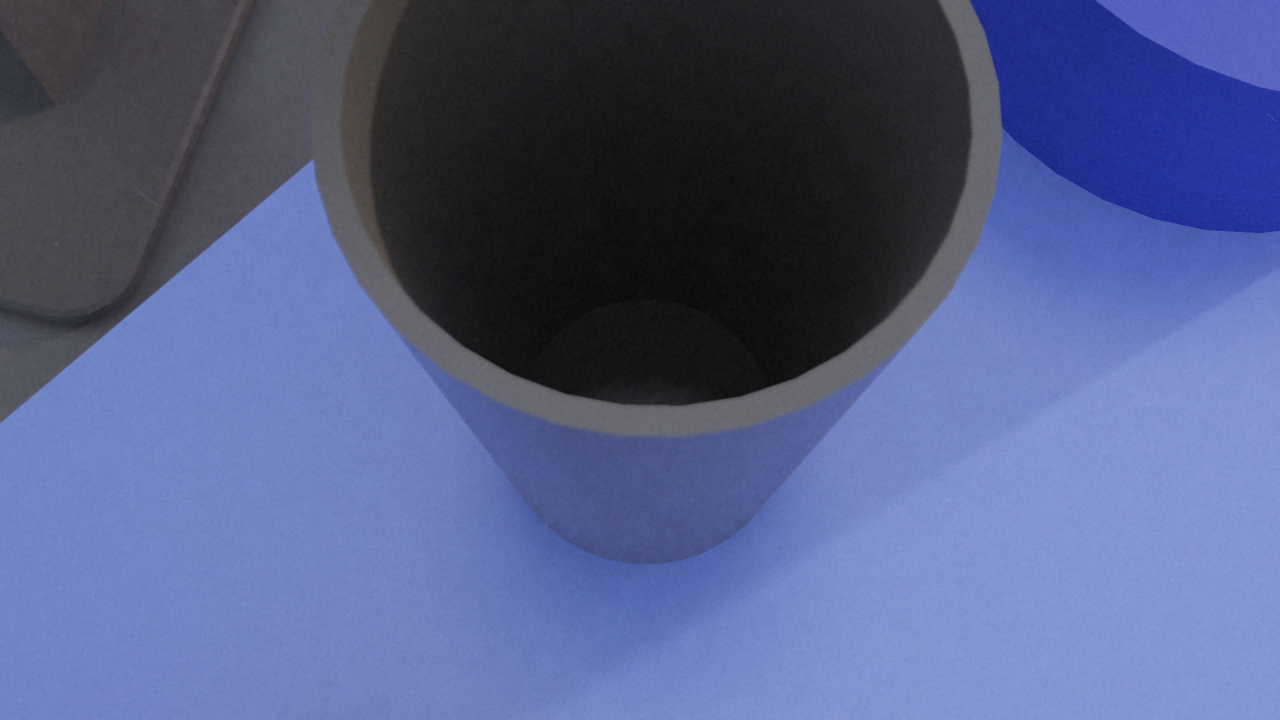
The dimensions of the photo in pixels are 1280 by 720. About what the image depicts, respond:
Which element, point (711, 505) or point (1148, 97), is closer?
point (711, 505)

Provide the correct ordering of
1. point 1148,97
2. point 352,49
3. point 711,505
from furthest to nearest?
point 1148,97 > point 711,505 > point 352,49

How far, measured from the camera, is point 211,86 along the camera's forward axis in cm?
60.1

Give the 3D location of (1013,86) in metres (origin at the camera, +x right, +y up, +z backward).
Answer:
(0.066, 0.048, -0.267)

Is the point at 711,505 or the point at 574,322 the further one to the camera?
the point at 574,322

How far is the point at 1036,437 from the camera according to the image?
0.259 m

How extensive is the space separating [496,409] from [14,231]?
48.8cm

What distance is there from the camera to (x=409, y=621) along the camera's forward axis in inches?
9.77

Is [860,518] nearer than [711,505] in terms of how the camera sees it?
No

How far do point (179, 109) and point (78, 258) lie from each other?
0.233 ft

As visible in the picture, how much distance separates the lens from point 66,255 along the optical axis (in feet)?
1.886

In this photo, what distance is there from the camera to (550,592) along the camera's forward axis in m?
0.250

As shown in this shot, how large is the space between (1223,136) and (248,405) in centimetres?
16.7

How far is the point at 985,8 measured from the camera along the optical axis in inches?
10.30

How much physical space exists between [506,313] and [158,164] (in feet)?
1.298

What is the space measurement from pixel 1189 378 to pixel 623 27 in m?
0.129

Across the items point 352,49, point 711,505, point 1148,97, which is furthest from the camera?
point 1148,97

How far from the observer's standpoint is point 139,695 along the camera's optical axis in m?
0.244

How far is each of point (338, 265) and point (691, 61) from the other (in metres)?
0.095

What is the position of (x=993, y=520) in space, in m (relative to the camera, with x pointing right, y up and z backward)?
(0.059, -0.027, -0.254)

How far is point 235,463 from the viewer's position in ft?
0.842

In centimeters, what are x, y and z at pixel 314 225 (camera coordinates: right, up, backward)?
(-5.8, 2.4, -27.1)

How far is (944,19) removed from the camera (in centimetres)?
15.7
